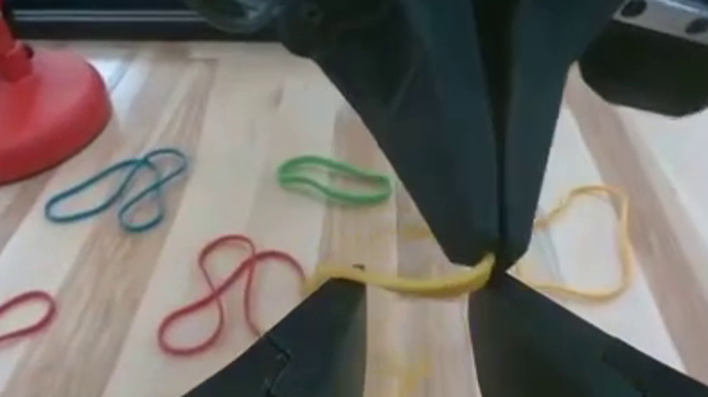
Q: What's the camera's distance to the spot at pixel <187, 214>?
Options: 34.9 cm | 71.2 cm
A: 34.9 cm
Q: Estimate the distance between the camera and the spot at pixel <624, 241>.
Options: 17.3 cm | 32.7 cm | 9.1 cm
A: 32.7 cm
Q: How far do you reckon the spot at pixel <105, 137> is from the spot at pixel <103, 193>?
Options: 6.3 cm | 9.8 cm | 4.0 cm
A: 6.3 cm
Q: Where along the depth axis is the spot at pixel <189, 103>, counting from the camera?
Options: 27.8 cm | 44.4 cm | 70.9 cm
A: 44.4 cm
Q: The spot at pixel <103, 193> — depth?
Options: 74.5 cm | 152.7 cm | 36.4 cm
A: 36.4 cm
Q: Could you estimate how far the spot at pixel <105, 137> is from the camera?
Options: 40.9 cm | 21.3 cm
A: 40.9 cm
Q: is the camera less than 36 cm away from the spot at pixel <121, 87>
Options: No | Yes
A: No
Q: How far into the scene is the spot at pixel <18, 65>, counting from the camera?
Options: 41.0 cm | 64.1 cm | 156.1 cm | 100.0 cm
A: 41.0 cm
